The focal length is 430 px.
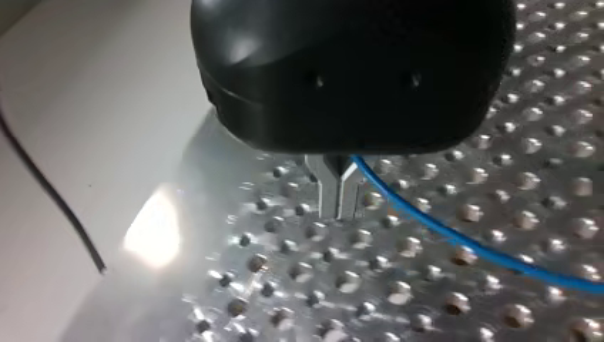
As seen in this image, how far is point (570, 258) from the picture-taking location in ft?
0.515

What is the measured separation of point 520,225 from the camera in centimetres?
16.9

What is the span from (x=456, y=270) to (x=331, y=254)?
0.049 m

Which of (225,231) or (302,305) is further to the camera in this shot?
(225,231)

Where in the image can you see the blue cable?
[456, 235]

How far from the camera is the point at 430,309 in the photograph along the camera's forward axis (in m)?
0.157

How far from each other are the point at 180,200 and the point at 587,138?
0.189 m

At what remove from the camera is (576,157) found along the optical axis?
18.3 centimetres

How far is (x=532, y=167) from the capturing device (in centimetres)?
18.4

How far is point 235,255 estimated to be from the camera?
0.190m

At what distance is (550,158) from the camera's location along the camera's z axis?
0.185m

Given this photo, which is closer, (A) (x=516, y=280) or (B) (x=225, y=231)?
(A) (x=516, y=280)

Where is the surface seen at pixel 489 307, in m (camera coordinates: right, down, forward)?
(0.064, 0.043, 0.153)

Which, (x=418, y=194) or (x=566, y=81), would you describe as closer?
(x=418, y=194)

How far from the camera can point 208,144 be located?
0.788 ft

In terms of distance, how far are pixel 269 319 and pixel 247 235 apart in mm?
42

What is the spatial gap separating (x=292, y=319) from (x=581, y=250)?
0.109 metres

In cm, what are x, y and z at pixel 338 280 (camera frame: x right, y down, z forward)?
(1.2, 3.8, 17.2)
